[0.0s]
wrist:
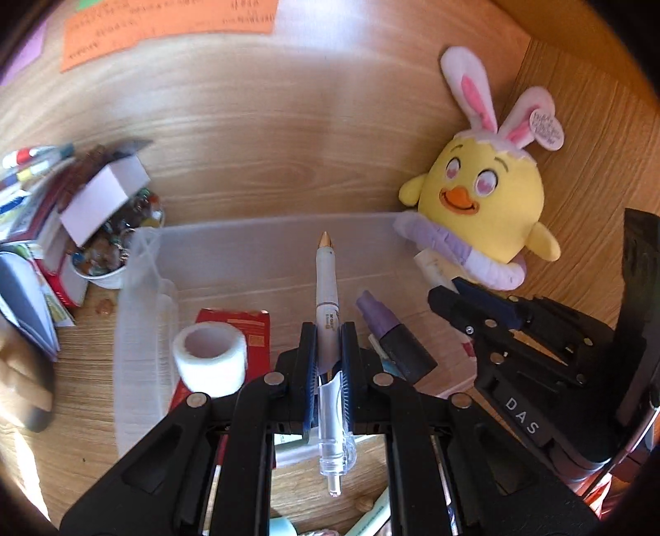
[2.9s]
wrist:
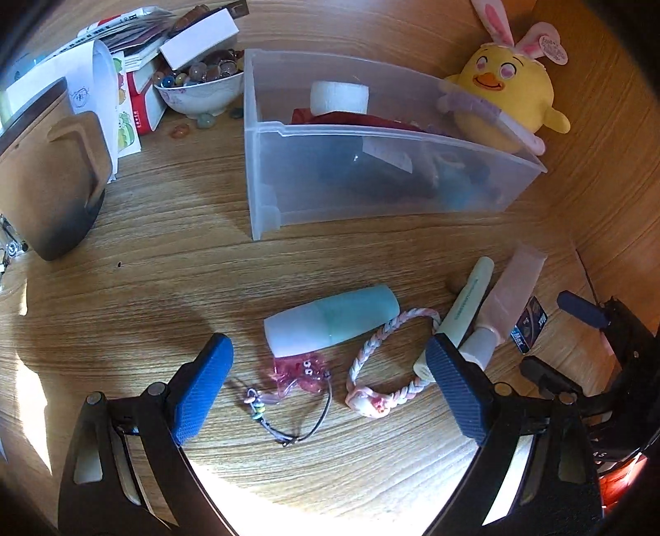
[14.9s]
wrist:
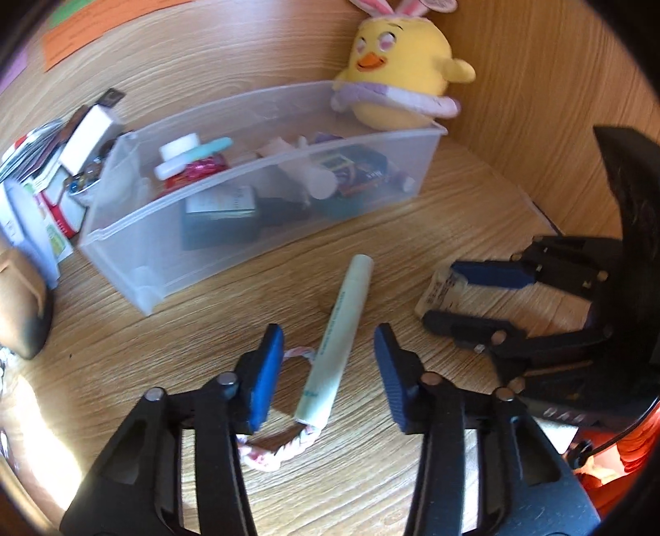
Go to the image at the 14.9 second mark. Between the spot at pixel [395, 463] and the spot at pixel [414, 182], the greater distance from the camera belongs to the spot at pixel [414, 182].
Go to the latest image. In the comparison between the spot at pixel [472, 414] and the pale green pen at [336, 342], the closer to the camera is the spot at pixel [472, 414].
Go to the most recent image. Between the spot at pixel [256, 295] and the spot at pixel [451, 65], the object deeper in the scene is the spot at pixel [451, 65].
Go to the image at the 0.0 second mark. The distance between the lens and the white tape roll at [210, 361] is 4.1 inches.
